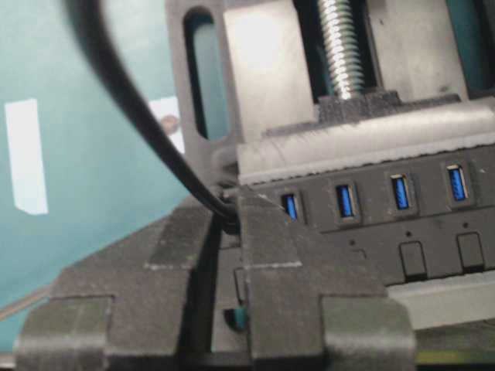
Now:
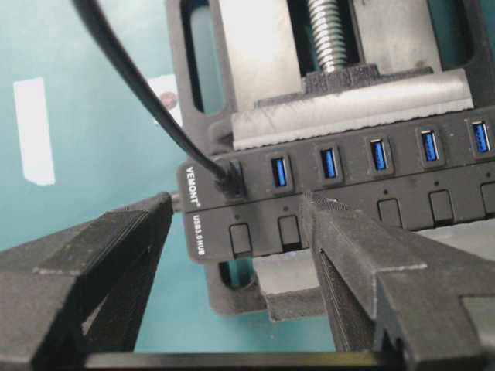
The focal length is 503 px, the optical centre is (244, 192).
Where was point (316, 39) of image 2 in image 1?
[330, 62]
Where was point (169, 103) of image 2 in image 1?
[170, 127]
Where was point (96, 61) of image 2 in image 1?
[92, 82]
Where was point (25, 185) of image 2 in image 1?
[16, 215]
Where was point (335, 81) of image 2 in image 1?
[351, 109]
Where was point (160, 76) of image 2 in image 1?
[160, 98]
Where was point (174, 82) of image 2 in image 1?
[175, 105]
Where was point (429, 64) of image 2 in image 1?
[455, 90]
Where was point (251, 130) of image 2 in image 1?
[259, 163]
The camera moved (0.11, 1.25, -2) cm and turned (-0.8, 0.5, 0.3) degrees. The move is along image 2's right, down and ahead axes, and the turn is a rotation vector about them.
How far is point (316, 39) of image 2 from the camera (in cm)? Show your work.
In image 1: (330, 62)
Lens distortion: small
With the camera's turn undone = (330, 62) rotated by (0.8, -0.5, -0.3) degrees = (325, 54)
Parallax in y = 54 - 39 = 15 px
Pixels from centre = 54 - 192 = -138 px
Depth = (focal length * move down - pixels from centre * move ahead) / parallax = (503 * 1.25 - (-138) * (-2)) / 15 = (628.75 - 276) / 15 = 352.75 / 15 = 23.5 cm
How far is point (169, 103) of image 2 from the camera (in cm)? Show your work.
In image 1: (170, 127)
Lens distortion: small
With the camera's turn undone = (170, 127) rotated by (0.8, -0.5, -0.3) degrees = (165, 120)
Parallax in y = 120 - 103 = 17 px
Pixels from centre = 120 - 192 = -72 px
Depth = (focal length * move down - pixels from centre * move ahead) / parallax = (503 * 1.25 - (-72) * (-2)) / 17 = (628.75 - 144) / 17 = 484.75 / 17 = 28.5 cm
